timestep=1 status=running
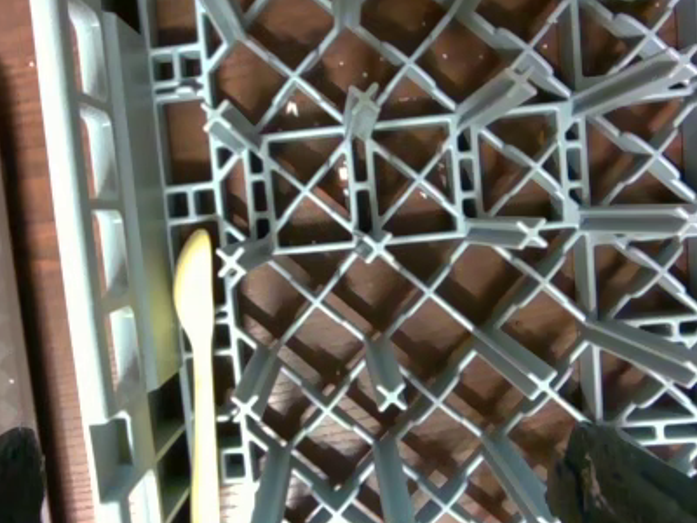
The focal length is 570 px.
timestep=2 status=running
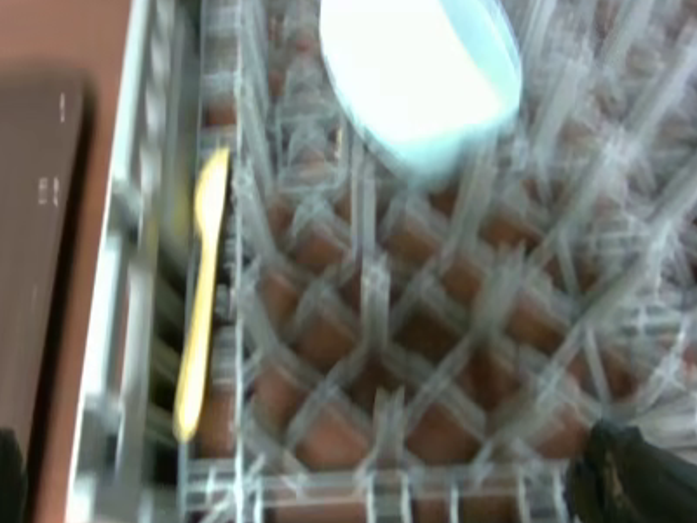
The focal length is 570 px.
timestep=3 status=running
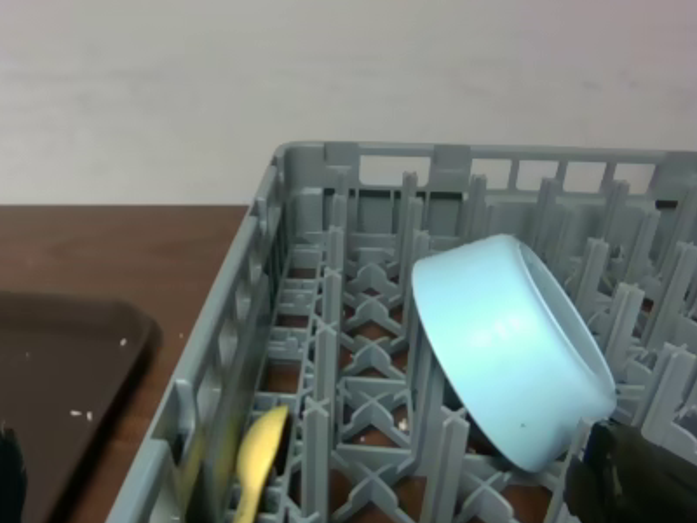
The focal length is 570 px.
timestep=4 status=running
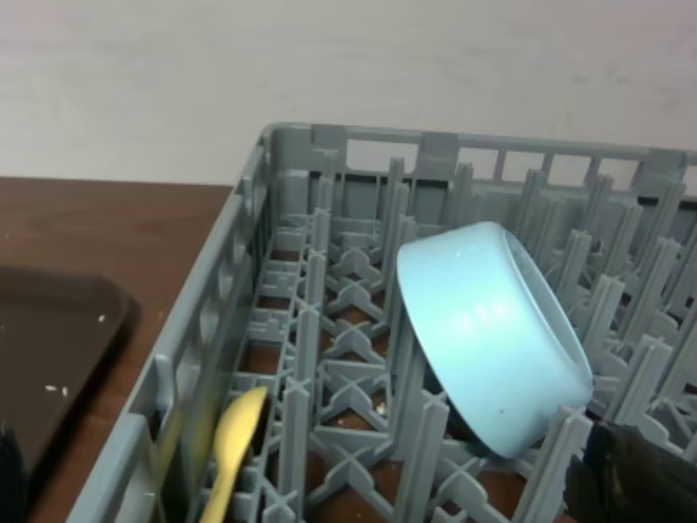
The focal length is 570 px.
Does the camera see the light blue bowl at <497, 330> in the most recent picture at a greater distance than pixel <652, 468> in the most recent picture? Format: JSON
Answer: {"result": true}
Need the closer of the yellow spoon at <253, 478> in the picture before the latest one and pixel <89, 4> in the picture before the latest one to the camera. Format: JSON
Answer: {"result": "yellow spoon at <253, 478> in the picture before the latest one"}
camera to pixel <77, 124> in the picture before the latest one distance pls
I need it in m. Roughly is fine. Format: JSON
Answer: {"result_m": 0.55}
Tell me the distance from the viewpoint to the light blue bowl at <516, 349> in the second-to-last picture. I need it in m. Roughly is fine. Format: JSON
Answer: {"result_m": 0.25}
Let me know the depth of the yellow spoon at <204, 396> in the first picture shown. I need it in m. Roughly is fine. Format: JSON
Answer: {"result_m": 0.27}
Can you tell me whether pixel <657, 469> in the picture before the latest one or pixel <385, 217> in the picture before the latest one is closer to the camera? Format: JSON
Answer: {"result": "pixel <657, 469> in the picture before the latest one"}
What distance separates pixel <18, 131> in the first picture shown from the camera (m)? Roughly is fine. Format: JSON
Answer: {"result_m": 0.28}
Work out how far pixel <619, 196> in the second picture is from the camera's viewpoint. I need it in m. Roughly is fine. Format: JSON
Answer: {"result_m": 0.32}
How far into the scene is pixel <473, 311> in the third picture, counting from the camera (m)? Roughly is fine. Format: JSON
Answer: {"result_m": 0.25}
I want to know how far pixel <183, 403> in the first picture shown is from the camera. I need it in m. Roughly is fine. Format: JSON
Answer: {"result_m": 0.28}
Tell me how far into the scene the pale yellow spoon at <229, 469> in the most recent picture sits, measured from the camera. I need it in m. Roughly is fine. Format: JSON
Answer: {"result_m": 0.26}
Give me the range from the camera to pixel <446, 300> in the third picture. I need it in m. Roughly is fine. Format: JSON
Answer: {"result_m": 0.26}
